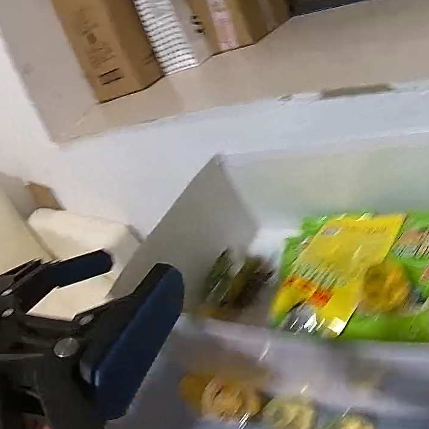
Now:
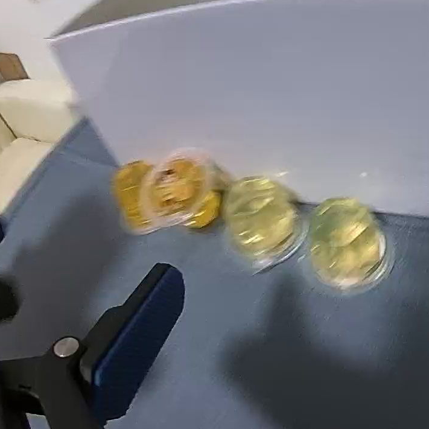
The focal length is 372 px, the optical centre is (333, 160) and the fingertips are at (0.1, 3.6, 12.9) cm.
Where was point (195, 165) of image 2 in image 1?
[239, 384]
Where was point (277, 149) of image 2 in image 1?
[298, 373]
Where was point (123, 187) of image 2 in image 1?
[188, 389]
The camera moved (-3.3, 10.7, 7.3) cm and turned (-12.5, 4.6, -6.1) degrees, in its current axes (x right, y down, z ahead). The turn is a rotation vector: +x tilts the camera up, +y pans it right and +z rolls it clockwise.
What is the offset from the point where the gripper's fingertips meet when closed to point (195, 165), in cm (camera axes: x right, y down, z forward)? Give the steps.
Same point in image 1: (239, 384)
Lens distortion: too large to triangulate
Estimated depth ~ 19.6 cm
Right of the camera ~ -7.7 cm
Down from the camera ~ 0.2 cm
Offset = (right, down, depth) - fingertips = (-7.7, 0.2, 19.6) - (0.1, 3.6, 12.9) = (-7.8, -3.4, 6.7) cm
Is that point where the fingertips would close? no
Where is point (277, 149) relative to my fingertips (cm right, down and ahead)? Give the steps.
Same point in image 1: (298, 373)
Lens distortion: too large to triangulate
Estimated depth ~ 17.9 cm
Right of the camera = (x - centre x) * depth / focal length = (277 - 333) * 17.9 / 372 = -2.7 cm
Down from the camera = (y - centre y) * depth / focal length = (149 - 160) * 17.9 / 372 = -0.5 cm
Offset = (right, down, depth) - fingertips = (-2.7, -0.5, 17.9) - (0.1, 3.6, 12.9) = (-2.8, -4.1, 5.0) cm
Is that point where the fingertips would close? no
